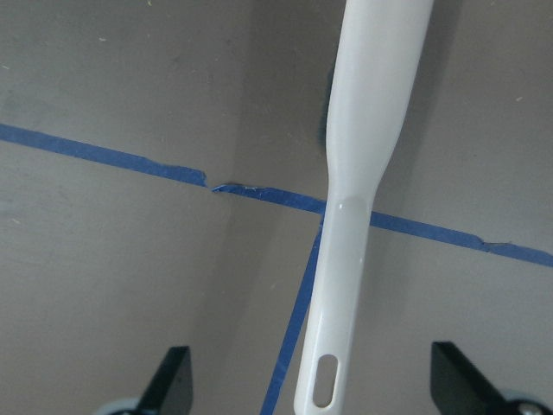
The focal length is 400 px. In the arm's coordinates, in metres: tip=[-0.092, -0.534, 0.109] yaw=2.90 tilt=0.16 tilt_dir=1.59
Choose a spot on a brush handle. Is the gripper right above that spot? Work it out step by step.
Brush handle: pixel (383, 30)
Going straight down, the gripper lands at: (289, 250)
Gap right in the picture ~ 0.041 m
Gap up in the picture ~ 0.127 m
Picture right, in the arm's axes = (cos(yaw), sin(yaw)) = (cos(2.90), sin(2.90)) = (-0.971, 0.239)
Picture up, in the arm's axes = (-sin(yaw), cos(yaw)) = (-0.239, -0.971)
Move = gap right * picture right + gap up * picture up = 0.041 * (-0.971, 0.239) + 0.127 * (-0.239, -0.971) = (-0.070, -0.114) m
Target = tip + move = (-0.092, -0.534) + (-0.070, -0.114) = (-0.162, -0.648) m
Distance to move = sqrt((-0.070)**2 + (-0.114)**2) = 0.134 m
Lined up (within 0.02 m)? 0.134 >= 0.02, so no
